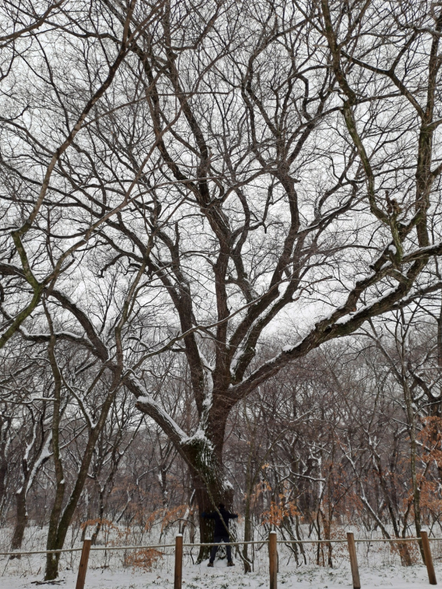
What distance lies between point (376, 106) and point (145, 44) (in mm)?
4458

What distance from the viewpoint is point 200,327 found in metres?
7.22

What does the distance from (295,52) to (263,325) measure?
225 inches

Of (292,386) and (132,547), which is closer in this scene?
(132,547)

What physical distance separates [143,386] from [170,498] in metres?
16.4

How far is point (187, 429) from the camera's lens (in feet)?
49.9

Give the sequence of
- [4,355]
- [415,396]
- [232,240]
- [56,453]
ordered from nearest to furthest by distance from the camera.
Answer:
[56,453] → [232,240] → [4,355] → [415,396]

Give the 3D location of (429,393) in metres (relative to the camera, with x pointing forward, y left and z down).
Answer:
(10.80, -6.00, 2.83)

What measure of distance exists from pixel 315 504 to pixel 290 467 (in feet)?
9.16

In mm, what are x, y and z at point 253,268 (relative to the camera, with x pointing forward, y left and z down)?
(10730, -936, -734)

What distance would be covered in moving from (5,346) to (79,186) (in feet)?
17.6

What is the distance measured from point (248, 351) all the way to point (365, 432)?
3.80 meters

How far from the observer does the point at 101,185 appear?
21.5ft

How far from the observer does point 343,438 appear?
1379 cm

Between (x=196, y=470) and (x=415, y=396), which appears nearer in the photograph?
(x=196, y=470)

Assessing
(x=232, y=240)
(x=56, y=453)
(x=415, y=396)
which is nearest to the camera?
(x=56, y=453)

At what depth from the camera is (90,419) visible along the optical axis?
7.38 metres

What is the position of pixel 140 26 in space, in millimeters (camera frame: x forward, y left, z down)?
(3294, 707, -2335)

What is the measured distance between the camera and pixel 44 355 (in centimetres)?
1264

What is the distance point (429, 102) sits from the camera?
469 cm

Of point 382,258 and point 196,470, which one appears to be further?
point 196,470

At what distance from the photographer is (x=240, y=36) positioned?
17.5ft

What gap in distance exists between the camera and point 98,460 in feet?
45.9
